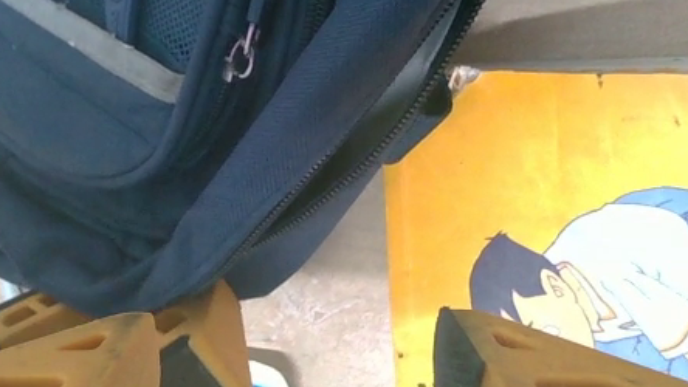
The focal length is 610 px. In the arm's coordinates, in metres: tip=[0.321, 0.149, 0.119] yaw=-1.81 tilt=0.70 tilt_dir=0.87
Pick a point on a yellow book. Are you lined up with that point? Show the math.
Yellow book: at (611, 212)
Where the gripper would land if lowered vertically: (505, 197)
Gap right in the picture ~ 0.026 m
Gap up in the picture ~ 0.000 m
Picture right, in the arm's axes = (cos(yaw), sin(yaw)) = (cos(-1.81), sin(-1.81)) = (-0.237, -0.972)
Picture up, in the arm's axes = (-sin(yaw), cos(yaw)) = (0.972, -0.237)
Move = gap right * picture right + gap up * picture up = 0.026 * (-0.237, -0.972) + 0.000 * (0.972, -0.237) = (-0.006, -0.025) m
New position = tip + move = (0.321, 0.149) + (-0.006, -0.025) = (0.315, 0.124) m
Distance to move = sqrt((-0.006)**2 + (-0.025)**2) = 0.026 m
Lined up (within 0.02 m)? 0.026 >= 0.02, so no
